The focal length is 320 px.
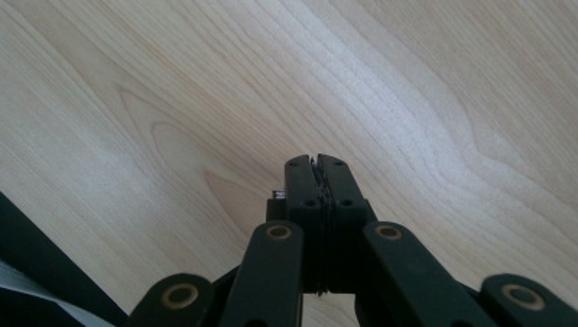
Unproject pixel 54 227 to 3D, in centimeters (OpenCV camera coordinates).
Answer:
(-14.7, 4.0, 19.4)

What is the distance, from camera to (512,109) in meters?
0.177

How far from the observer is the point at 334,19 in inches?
6.96

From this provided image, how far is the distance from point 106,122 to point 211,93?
6.7cm

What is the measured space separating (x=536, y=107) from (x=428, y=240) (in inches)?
3.81

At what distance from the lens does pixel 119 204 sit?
0.191m

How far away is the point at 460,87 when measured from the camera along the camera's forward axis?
0.582ft

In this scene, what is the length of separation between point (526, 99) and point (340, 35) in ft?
0.365

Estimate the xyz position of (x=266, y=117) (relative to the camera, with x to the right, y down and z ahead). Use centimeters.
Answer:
(-1.3, -2.7, 18.3)

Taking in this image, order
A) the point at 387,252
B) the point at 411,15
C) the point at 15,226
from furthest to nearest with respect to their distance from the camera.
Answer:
the point at 15,226 → the point at 411,15 → the point at 387,252

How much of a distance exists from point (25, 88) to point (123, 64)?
0.063 meters

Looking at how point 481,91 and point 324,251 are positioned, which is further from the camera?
point 481,91

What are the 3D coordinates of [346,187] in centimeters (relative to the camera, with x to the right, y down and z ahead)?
(1.6, 0.7, 9.0)

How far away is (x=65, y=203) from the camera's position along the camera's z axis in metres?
0.193

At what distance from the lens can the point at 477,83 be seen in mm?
177

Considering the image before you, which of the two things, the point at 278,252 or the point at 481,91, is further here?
the point at 481,91

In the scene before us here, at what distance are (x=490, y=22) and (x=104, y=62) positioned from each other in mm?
222

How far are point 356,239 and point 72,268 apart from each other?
206 millimetres

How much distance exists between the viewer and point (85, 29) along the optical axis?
18.3 cm

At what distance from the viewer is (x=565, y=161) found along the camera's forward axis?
0.179m

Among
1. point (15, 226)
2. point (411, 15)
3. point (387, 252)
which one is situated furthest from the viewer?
point (15, 226)

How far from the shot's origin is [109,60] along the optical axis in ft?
0.603

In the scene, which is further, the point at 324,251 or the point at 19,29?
the point at 19,29
